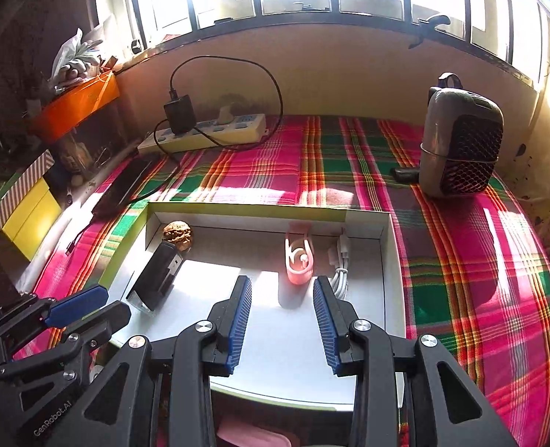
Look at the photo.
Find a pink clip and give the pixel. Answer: (300, 261)
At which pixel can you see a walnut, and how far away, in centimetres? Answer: (177, 231), 19.7 centimetres
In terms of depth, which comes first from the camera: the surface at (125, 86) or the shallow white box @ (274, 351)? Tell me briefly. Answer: The shallow white box @ (274, 351) is closest.
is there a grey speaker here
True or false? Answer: true
